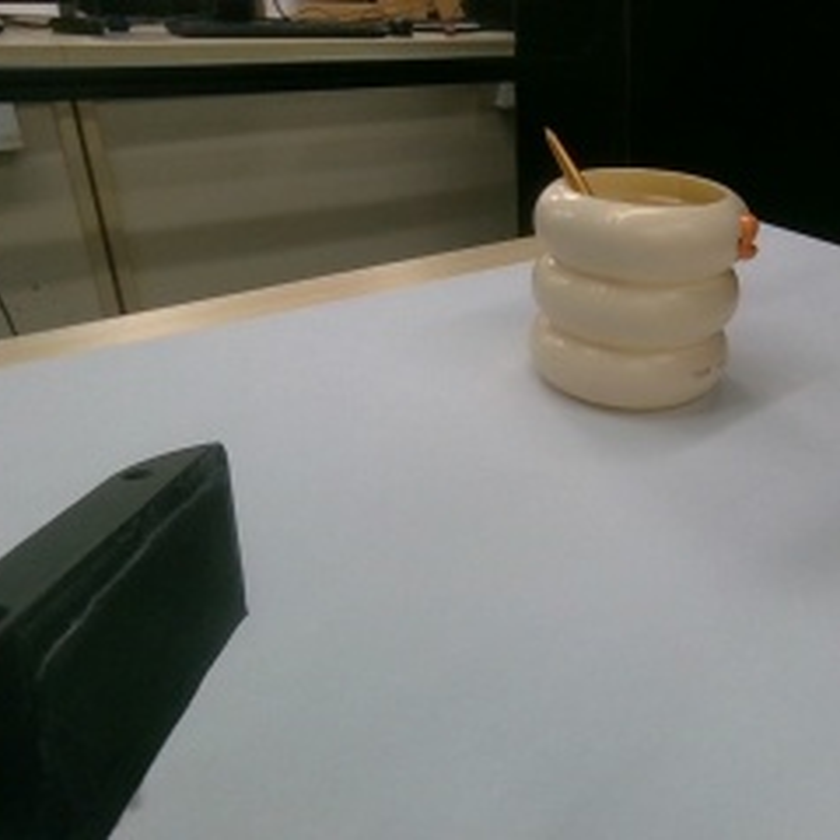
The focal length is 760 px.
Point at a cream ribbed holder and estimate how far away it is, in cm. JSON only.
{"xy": [649, 239], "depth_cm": 32.6}
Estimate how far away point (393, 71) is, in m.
1.225
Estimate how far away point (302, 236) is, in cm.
167.4
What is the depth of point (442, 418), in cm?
36.1
